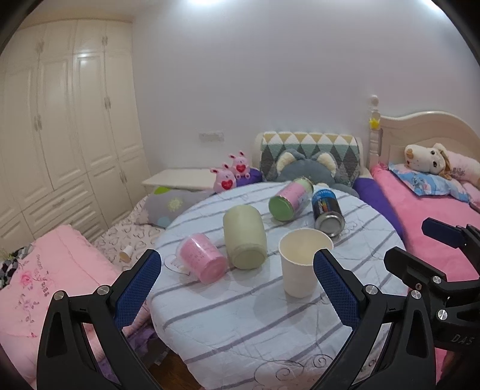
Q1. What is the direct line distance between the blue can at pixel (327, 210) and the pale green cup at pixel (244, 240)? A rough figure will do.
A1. 17 cm.

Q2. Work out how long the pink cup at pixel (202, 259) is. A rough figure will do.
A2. 9 cm.

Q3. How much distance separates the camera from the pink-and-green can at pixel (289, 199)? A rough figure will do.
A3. 39 cm.

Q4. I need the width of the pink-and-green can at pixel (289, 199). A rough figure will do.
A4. 7 cm.

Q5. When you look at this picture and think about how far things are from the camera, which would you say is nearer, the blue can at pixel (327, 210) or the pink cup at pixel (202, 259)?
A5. The pink cup.

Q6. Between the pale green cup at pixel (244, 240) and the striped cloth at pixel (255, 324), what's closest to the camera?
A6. The striped cloth.

